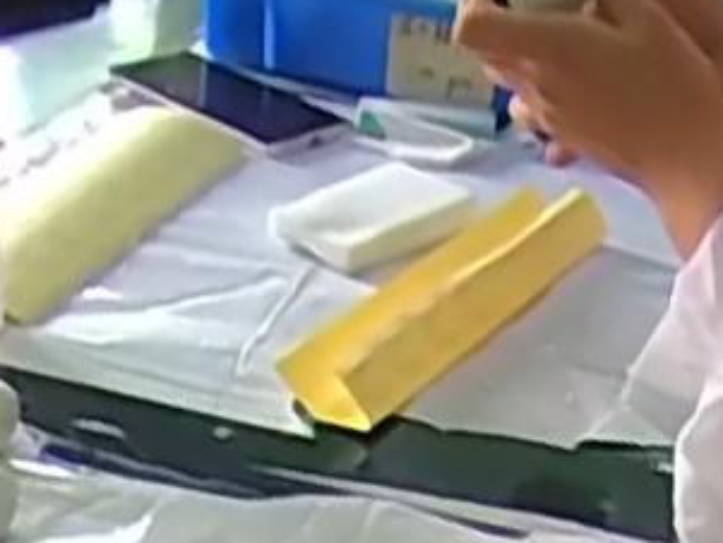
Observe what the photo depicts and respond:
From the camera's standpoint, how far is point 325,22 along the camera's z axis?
110.4 cm

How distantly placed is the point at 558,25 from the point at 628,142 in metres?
0.06

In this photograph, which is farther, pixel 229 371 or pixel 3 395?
pixel 229 371

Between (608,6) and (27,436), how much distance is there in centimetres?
29.8

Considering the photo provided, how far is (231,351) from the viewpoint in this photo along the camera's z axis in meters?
0.78

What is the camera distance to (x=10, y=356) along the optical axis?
0.77m

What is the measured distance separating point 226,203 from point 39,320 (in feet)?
0.57

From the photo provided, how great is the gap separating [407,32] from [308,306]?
0.32 metres

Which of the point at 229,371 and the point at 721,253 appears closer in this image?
the point at 721,253

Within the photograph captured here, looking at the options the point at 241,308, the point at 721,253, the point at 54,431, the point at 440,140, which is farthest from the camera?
the point at 440,140

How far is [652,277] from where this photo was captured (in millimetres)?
898

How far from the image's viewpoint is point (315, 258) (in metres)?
0.88

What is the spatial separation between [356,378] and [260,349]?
0.07 meters

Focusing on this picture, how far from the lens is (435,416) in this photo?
731 mm

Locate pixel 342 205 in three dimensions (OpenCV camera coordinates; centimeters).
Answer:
(-1.0, -3.5, 89.1)

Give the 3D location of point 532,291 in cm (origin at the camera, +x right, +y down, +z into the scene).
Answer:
(8.4, 1.0, 82.9)

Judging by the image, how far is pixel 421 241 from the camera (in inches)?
33.29

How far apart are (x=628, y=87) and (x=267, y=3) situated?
1.560 feet

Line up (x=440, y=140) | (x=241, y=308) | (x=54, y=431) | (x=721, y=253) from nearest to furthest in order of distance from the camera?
(x=721, y=253) → (x=54, y=431) → (x=241, y=308) → (x=440, y=140)

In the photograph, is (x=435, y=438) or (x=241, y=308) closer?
(x=435, y=438)

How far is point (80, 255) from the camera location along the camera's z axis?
85.3cm

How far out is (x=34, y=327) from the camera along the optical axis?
2.611ft

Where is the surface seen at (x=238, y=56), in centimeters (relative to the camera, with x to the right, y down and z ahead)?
(-8.3, -14.6, 115.9)
